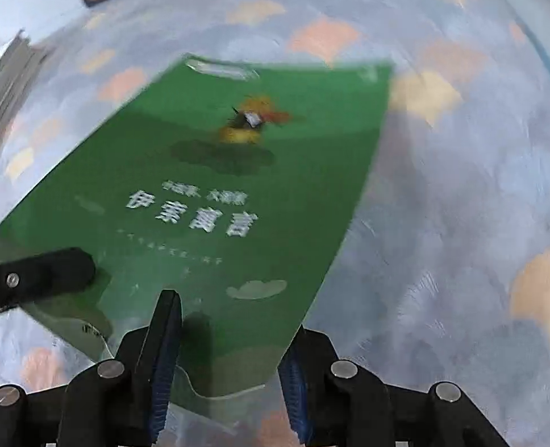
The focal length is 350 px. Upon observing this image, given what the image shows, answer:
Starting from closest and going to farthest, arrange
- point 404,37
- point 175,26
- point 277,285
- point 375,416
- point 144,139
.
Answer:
point 375,416 → point 277,285 → point 144,139 → point 404,37 → point 175,26

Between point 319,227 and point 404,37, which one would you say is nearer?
point 319,227

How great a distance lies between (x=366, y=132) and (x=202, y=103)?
0.346 ft

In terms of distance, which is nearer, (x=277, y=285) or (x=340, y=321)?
(x=277, y=285)

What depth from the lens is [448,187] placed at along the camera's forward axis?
0.180 m

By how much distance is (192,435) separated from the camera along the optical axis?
16.0 centimetres

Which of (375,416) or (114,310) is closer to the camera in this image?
(375,416)

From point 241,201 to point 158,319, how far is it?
75 millimetres

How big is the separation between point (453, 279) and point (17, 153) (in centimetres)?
42.1

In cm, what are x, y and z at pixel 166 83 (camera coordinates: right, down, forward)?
(-7.6, -10.2, 23.2)

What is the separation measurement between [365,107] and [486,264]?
11.2 cm

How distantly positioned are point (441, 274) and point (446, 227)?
2.5cm

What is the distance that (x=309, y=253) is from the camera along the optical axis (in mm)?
133

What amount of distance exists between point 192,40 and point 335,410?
12.79 inches

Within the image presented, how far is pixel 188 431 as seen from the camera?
6.35 inches

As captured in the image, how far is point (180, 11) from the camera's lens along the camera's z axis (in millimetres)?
332

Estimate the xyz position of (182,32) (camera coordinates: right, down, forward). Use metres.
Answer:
(-0.087, -0.192, 0.306)

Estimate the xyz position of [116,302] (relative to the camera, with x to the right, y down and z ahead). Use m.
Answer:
(-0.064, 0.033, 0.130)

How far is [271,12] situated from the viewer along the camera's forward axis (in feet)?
0.922

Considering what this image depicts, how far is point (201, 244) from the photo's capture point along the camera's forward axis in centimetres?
14.3

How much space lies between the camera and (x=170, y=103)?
216 millimetres

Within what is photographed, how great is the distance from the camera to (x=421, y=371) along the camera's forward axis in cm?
14.8

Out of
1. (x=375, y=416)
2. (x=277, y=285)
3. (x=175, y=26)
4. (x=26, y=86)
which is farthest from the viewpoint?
(x=26, y=86)
